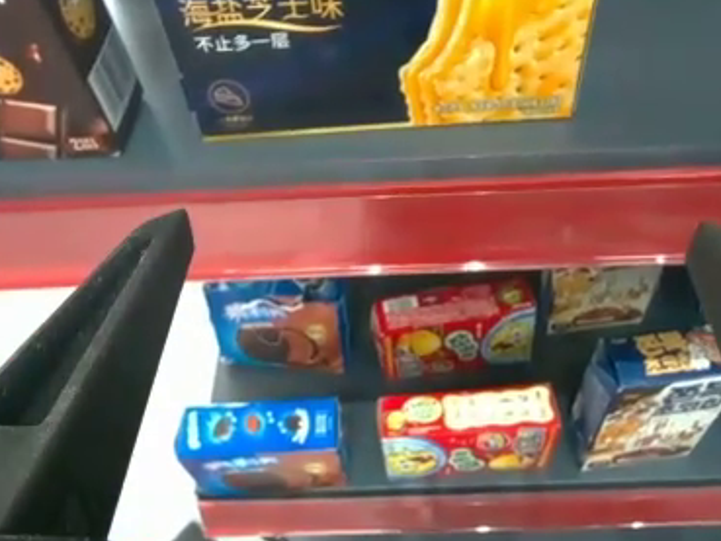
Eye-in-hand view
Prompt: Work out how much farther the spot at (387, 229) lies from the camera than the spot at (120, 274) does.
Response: 151 mm

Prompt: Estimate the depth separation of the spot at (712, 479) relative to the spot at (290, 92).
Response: 312 mm

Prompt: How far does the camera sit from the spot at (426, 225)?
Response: 257 mm

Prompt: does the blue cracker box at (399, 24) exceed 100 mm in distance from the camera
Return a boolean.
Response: true

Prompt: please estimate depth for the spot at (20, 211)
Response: 263 mm

